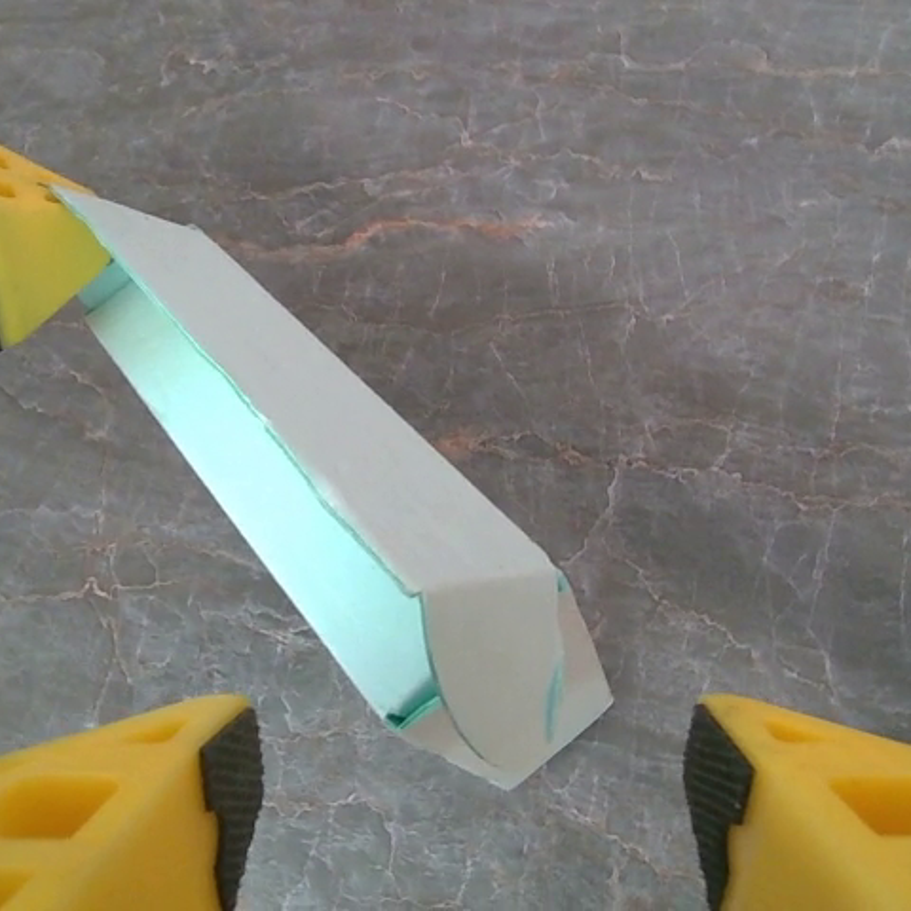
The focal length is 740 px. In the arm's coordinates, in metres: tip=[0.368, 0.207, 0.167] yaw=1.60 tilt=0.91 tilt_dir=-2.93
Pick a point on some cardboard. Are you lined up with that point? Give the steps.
Cardboard: pixel (445, 612)
Going straight down, the gripper lands at: (583, 768)
Gap right in the picture ≈ -0.009 m
Gap up in the picture ≈ 0.019 m
Picture right, in the arm's axes = (cos(yaw), sin(yaw)) = (cos(1.60), sin(1.60)) = (-0.029, 1.000)
Picture up, in the arm's axes = (-sin(yaw), cos(yaw)) = (-1.000, -0.029)
Move = gap right * picture right + gap up * picture up = -0.009 * (-0.029, 1.000) + 0.019 * (-1.000, -0.029) = (-0.019, -0.010) m
Target = tip + move = (0.368, 0.207) + (-0.019, -0.010) = (0.349, 0.197) m
Distance to move = sqrt((-0.019)^2 + (-0.010)^2) = 0.021 m
Lined up (within 0.02 m)? 0.021 >= 0.02, so no
